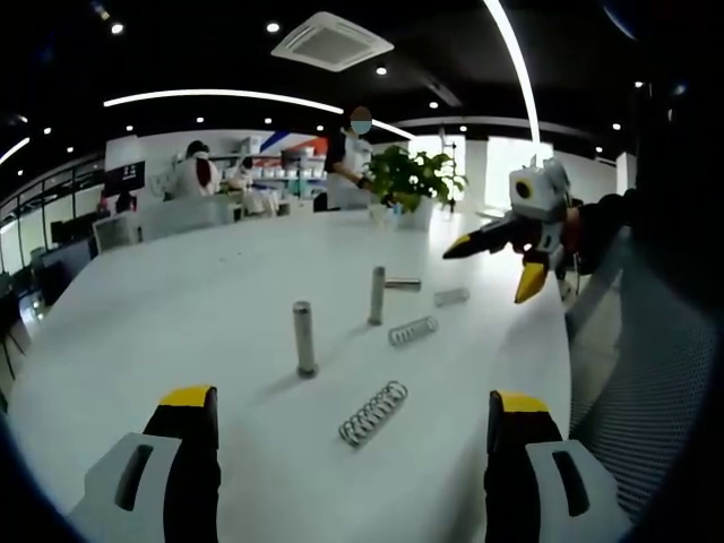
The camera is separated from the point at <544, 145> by 2.975 m.
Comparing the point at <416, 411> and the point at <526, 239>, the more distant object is the point at <526, 239>.
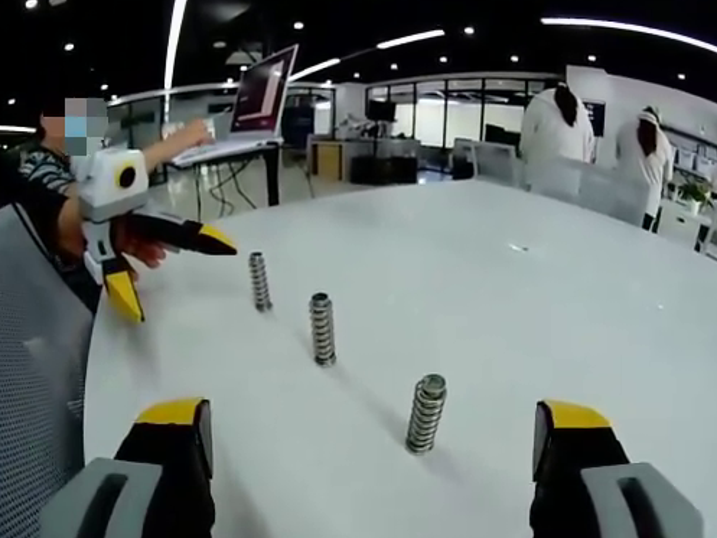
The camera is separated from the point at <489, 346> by 0.244 m.
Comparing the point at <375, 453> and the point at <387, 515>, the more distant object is the point at <375, 453>.
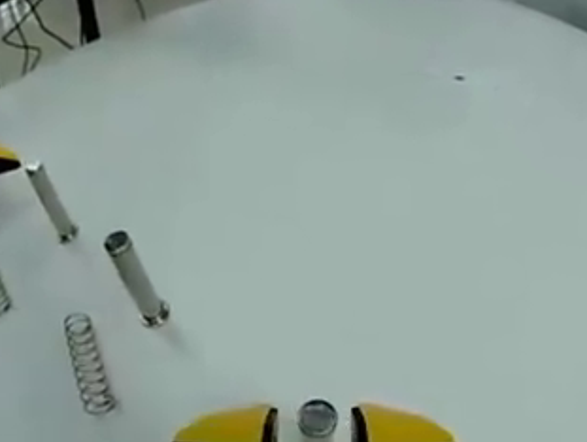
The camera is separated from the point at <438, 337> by 0.184 m.
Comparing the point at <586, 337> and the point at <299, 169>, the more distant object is the point at <299, 169>.
